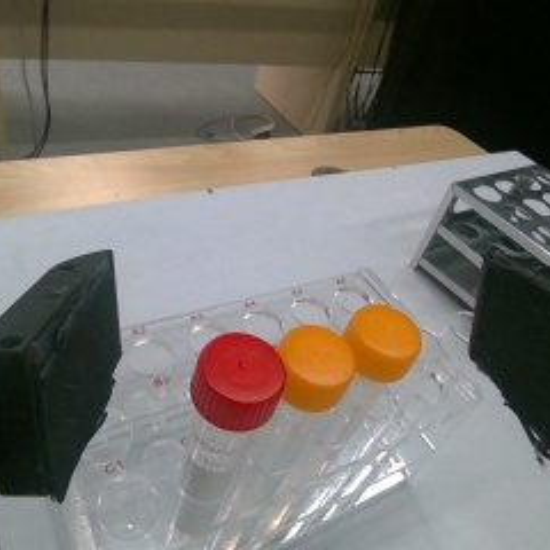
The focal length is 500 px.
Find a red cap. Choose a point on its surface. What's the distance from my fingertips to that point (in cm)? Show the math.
Where the fingertips would meet: at (289, 283), depth ≈ 11.2 cm
Red cap: at (239, 372), depth ≈ 11.2 cm
Ahead = object depth − fingertip depth = 11.2 − 11.2 = 0.0 cm
Right of the fingertips ≈ -1.1 cm
Down from the fingertips ≈ 2.0 cm
Straight-line distance = √(ahead² + right² + down²) = √(0.0² + (-1.1)² + 2.0²) = 2.3 cm
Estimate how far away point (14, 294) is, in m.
0.280
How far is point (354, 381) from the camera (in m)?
0.143
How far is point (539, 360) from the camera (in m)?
0.082
